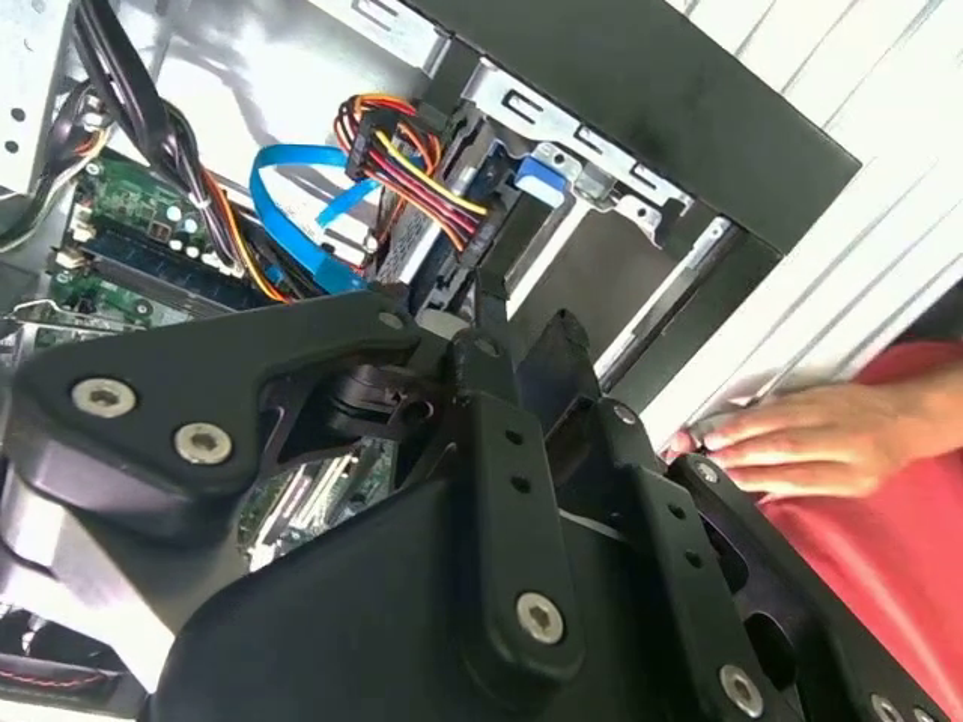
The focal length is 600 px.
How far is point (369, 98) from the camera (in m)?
0.204
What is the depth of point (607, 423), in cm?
12.1
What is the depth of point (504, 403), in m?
0.101
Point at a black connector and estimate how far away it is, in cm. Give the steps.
Pixel: (379, 119)
Edge pixels: (355, 181), (384, 108)
Size in the image = √((384 − 355)² + (181 − 108)²) = 79 px
True size ≈ 2.6 cm
Distance = focal length × true size ÷ size in the image = 600 × 2.6 ÷ 79 = 19.7 cm
